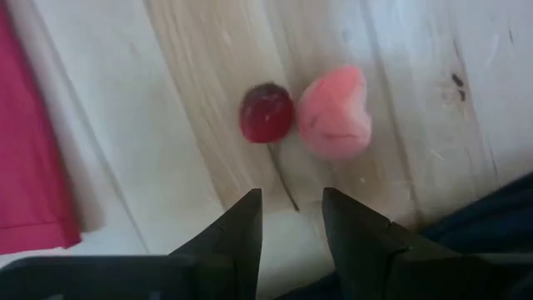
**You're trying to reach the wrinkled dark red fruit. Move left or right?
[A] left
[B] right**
A

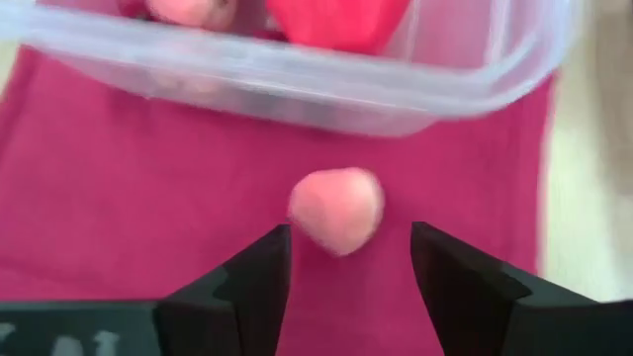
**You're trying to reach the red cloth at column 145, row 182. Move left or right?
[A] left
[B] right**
A

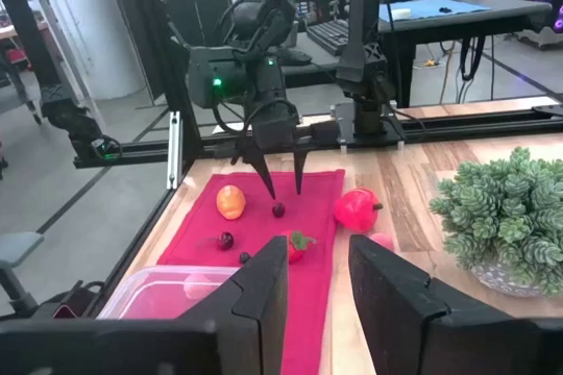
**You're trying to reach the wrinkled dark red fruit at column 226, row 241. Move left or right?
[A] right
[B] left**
B

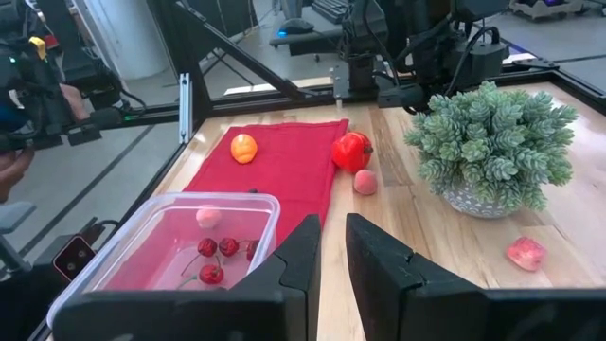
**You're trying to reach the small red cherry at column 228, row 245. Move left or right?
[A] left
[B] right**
A

